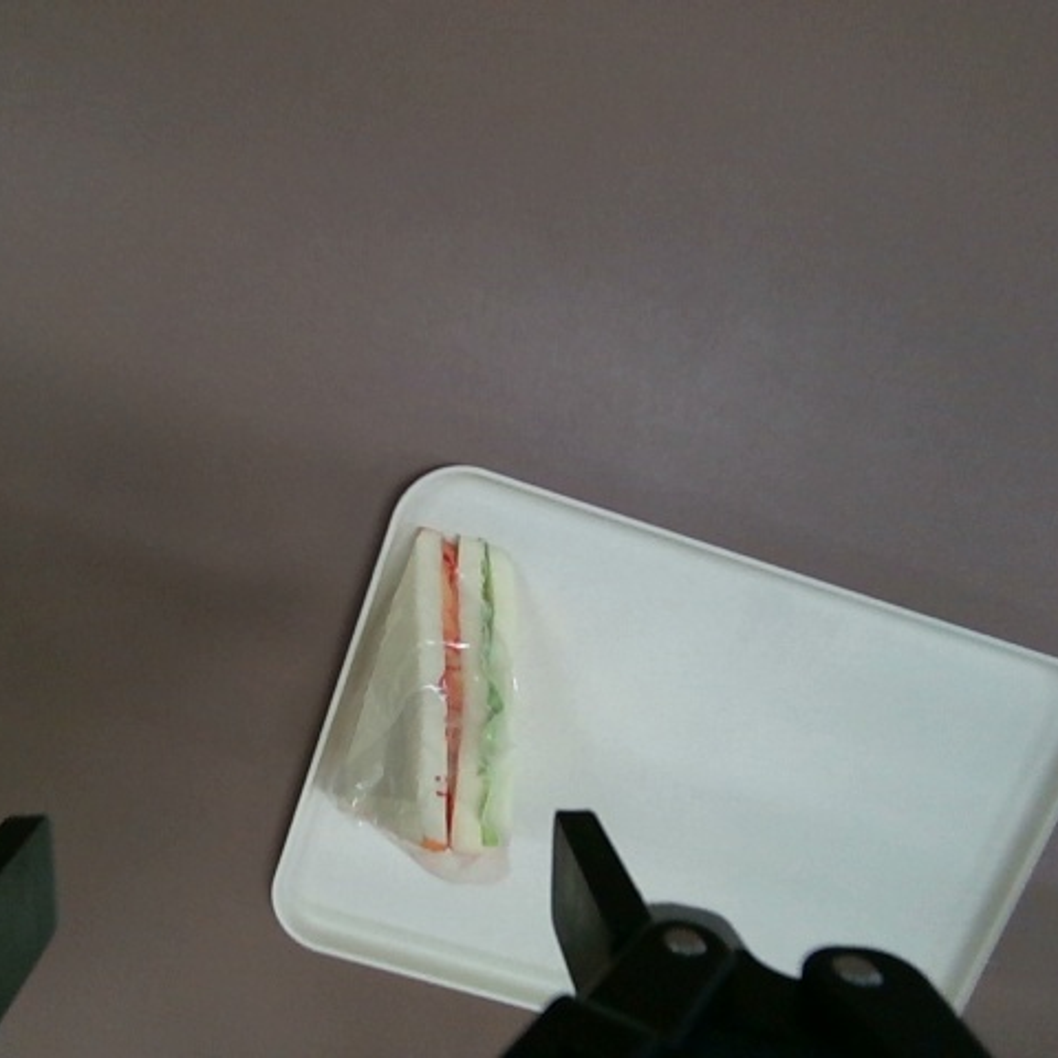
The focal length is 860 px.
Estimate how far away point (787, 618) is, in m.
0.427
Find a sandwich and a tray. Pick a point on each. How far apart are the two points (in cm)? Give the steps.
Sandwich: at (450, 693), depth ≈ 40.0 cm
Tray: at (763, 730), depth ≈ 43.8 cm
Difference across the image ≈ 16.5 cm
Depth difference = 43.8 - 40.0 = 3.8 cm
Distance = √(difference across the image² + depth difference²) = √(16.5² + 3.8²) = 16.9 cm
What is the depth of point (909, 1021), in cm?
8.8
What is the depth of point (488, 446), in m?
0.411
